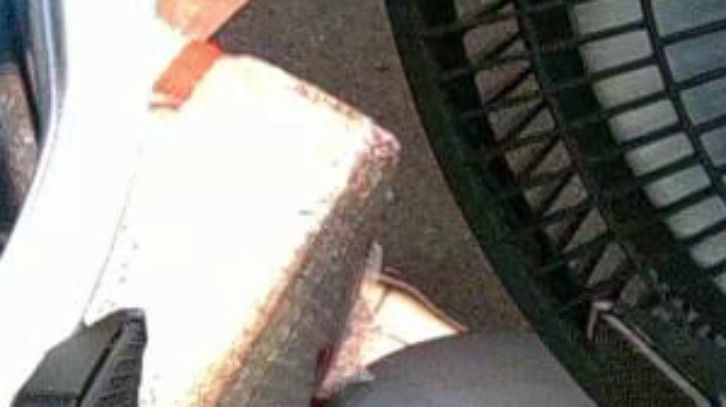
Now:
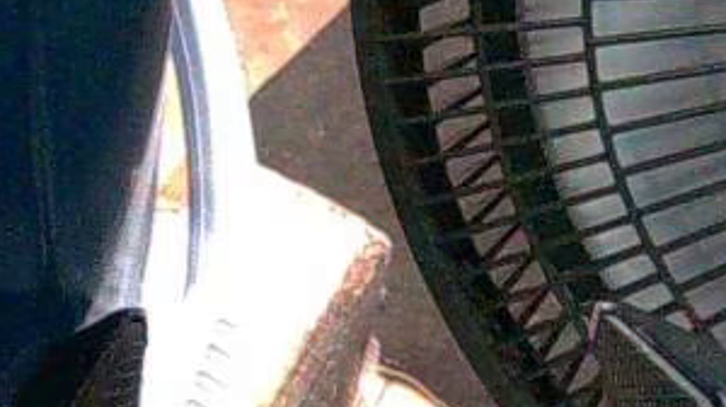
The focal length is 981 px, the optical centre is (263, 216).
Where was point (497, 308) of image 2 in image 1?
[522, 203]
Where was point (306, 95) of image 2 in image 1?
out of view
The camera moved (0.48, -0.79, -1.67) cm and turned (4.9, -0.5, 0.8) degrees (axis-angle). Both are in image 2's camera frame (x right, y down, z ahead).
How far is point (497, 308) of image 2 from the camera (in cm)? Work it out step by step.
Match in image 1: (522, 203)
Lens distortion: small
With the camera's turn undone = (522, 203) rotated by (-4.9, 0.5, -0.8) degrees = (532, 283)
Parallax in x = 532 - 497 = 35 px
Pixels from centre = 532 - 263 = 269 px
Depth = (focal length * move right - pixels from centre * move ahead) / parallax = (981 * 0.48 - 269 * (-1.67)) / 35 = (470.88 - (-449.23)) / 35 = 920.11 / 35 = 26.3 cm
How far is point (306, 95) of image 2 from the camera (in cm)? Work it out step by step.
Match in image 1: out of view, so can't triangulate
Estimated depth: about 80.2 cm
